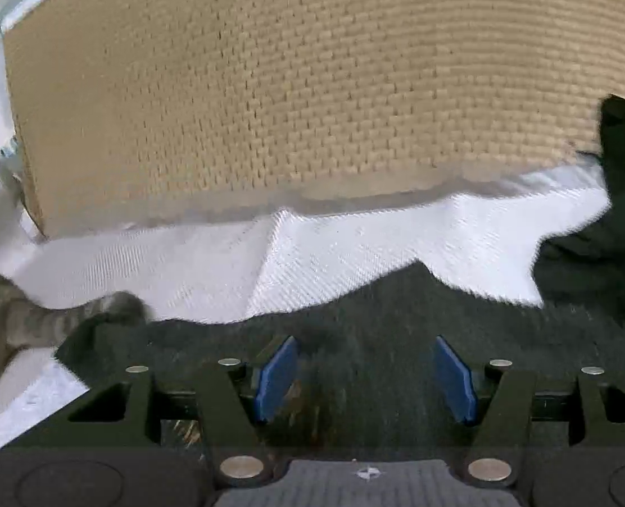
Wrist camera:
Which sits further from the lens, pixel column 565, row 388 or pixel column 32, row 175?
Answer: pixel column 32, row 175
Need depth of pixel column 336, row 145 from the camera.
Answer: 39.1 cm
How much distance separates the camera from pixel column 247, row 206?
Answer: 45.5 cm
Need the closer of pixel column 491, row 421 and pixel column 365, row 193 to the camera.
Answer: pixel column 491, row 421
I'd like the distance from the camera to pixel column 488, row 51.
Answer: 30.4 cm
